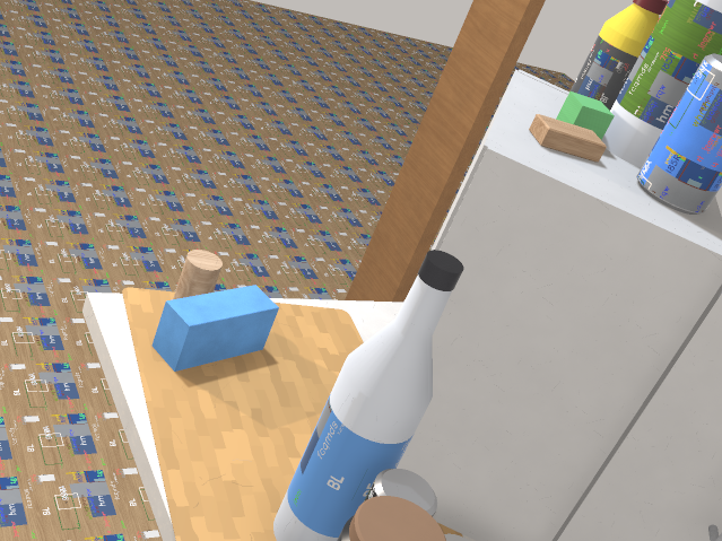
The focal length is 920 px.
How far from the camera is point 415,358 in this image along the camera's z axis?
705 millimetres

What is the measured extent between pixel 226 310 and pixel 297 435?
0.493ft

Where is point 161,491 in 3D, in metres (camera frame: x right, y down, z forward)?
(-0.175, 0.194, 0.808)

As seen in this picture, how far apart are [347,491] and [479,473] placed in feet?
0.547

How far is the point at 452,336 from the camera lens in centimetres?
80.9

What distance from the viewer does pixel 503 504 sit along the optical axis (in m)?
0.871

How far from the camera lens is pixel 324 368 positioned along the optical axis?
41.15 inches

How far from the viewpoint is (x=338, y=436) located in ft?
2.406

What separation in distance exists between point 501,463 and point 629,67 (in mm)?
393

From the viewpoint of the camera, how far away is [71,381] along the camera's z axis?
221.8cm

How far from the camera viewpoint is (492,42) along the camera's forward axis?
7.680ft

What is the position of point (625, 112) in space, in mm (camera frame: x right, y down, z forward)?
(242, -145, 840)

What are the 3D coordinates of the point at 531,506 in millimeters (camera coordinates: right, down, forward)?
(161, 223, 864)

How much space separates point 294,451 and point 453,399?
7.03 inches

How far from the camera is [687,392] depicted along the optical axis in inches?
30.24

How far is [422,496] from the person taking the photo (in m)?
0.715

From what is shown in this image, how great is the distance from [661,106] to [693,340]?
216 millimetres

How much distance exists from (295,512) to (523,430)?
21.8 cm
